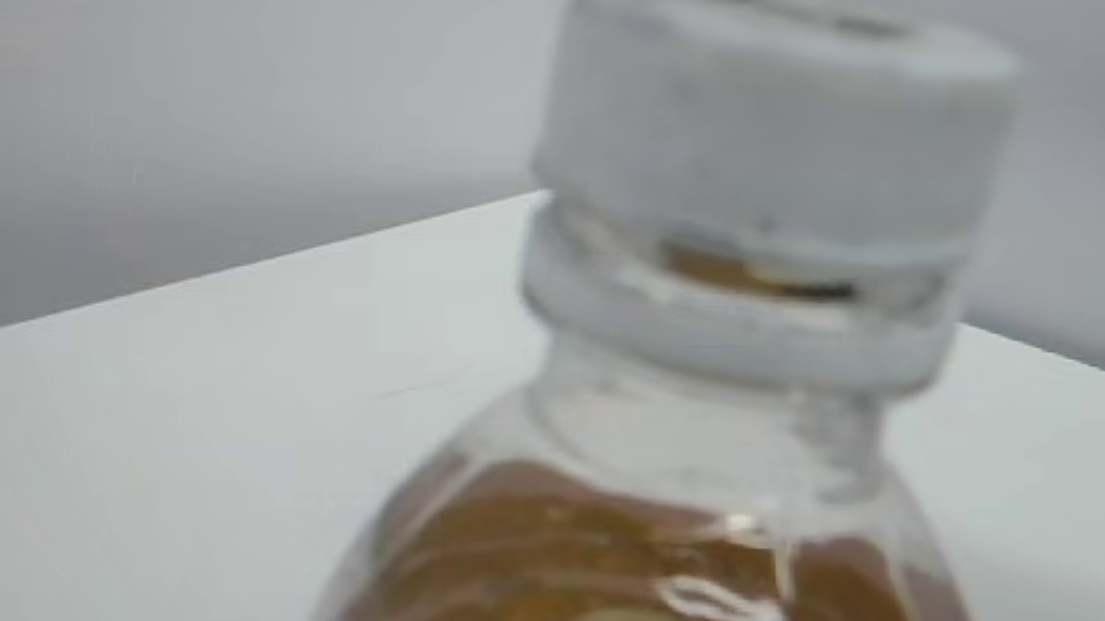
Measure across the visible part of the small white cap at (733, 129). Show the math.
True size: about 29.2 cm
Edge pixels: (551, 97), (992, 176)
Apparent size = sqrt((992 - 551)^2 + (176 - 97)^2) = 448 px
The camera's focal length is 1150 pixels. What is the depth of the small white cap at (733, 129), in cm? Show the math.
Distance from the camera = focal length * true size / apparent size = 1150 * 29.2 / 448 = 75.0 cm
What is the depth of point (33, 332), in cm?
49.0
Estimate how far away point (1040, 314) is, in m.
0.700
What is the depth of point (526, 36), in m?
0.765
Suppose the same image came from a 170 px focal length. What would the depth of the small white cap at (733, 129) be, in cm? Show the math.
Distance from the camera = focal length * true size / apparent size = 170 * 29.2 / 448 = 11.1 cm
